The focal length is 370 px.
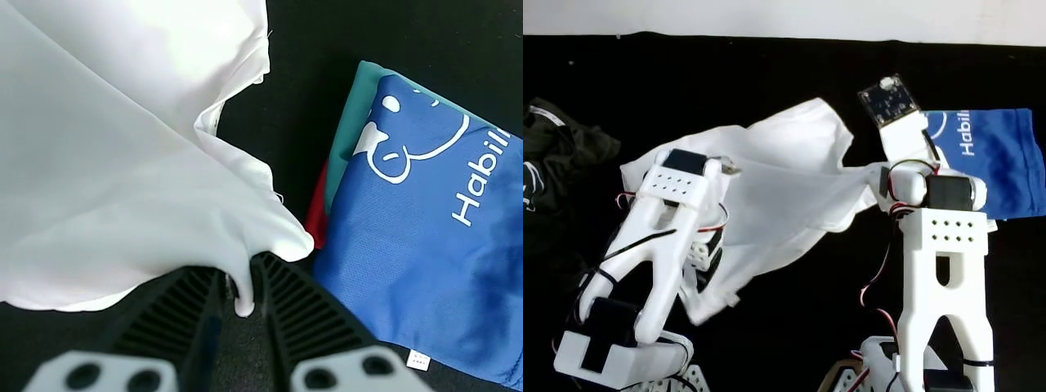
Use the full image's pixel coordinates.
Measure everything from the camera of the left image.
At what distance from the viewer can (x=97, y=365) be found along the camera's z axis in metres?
0.074

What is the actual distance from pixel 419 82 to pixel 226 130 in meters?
0.164

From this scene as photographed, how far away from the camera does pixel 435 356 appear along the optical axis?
0.800 ft

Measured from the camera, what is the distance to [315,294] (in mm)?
102

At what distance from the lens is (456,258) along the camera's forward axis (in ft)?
0.774

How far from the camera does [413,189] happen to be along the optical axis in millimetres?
221

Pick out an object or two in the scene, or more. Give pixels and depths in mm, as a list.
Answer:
- blue shirt [415,213]: 222 mm

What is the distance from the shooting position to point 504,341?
9.54 inches

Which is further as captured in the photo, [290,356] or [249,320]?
[249,320]

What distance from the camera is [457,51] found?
0.313 meters

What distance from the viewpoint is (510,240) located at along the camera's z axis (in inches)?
9.59

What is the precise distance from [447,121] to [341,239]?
0.337 feet

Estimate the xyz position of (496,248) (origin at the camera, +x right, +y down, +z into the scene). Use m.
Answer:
(0.156, 0.038, 0.244)

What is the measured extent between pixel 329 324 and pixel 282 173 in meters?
0.182

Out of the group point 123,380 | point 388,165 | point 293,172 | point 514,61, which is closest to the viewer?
point 123,380

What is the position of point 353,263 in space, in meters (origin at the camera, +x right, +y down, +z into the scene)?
(0.054, 0.041, 0.209)

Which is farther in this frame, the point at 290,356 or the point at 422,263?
the point at 422,263

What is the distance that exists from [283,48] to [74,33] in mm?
140
